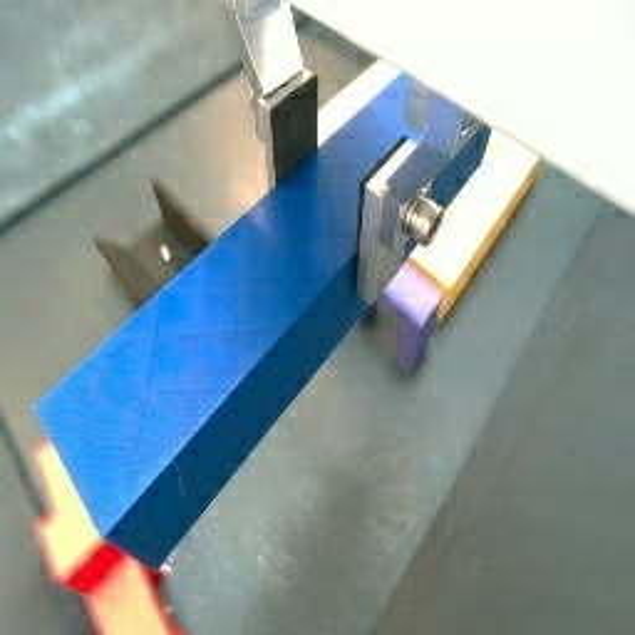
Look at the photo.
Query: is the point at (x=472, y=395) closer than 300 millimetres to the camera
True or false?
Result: False
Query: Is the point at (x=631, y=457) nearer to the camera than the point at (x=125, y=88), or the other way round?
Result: The point at (x=631, y=457)
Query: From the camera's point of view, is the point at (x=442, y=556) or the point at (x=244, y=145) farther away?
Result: The point at (x=244, y=145)
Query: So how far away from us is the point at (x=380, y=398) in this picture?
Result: 367 millimetres
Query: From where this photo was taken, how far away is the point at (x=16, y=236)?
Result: 477 millimetres
